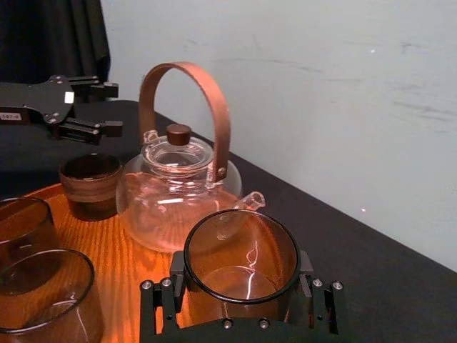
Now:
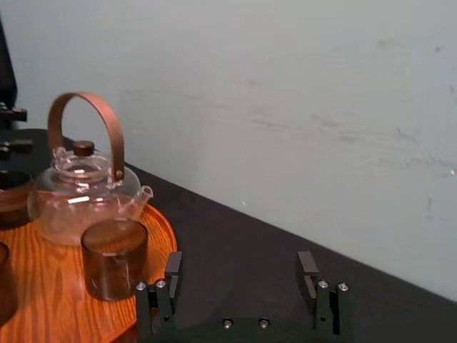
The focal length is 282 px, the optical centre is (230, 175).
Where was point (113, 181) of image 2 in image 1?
[214, 181]
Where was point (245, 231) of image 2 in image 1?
[370, 251]
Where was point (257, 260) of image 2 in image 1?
[395, 303]
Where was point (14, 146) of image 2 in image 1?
[104, 127]
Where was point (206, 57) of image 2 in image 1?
[334, 12]
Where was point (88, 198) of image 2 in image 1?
[181, 199]
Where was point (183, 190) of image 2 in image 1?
[282, 183]
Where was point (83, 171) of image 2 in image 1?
[177, 165]
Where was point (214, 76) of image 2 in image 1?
[343, 38]
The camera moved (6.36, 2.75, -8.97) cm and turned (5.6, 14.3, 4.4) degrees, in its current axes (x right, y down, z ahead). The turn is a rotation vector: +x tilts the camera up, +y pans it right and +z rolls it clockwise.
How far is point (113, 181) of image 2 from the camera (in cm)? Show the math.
In image 1: (214, 181)
Lens distortion: small
With the camera's turn undone = (214, 181) rotated by (-5.6, -14.3, -4.4) degrees = (142, 214)
Parallax in y = 214 - 181 = 33 px
Pixels from centre = 214 - 175 = 39 px
Depth = (focal length * move down - pixels from centre * move ahead) / parallax = (282 * 2.75 - 39 * (-8.97)) / 33 = (775.5 - (-349.83)) / 33 = 1125.33 / 33 = 34.1 cm
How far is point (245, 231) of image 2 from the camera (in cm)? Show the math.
In image 1: (370, 251)
Lens distortion: small
With the camera's turn undone = (370, 251) rotated by (-5.6, -14.3, -4.4) degrees = (299, 266)
Parallax in x = 299 - 245 = 54 px
Pixels from centre = 299 - 230 = 69 px
Depth = (focal length * move right - pixels from centre * move ahead) / parallax = (282 * 6.36 - 69 * (-8.97)) / 54 = (1793.52 - (-618.93)) / 54 = 2412.45 / 54 = 44.7 cm
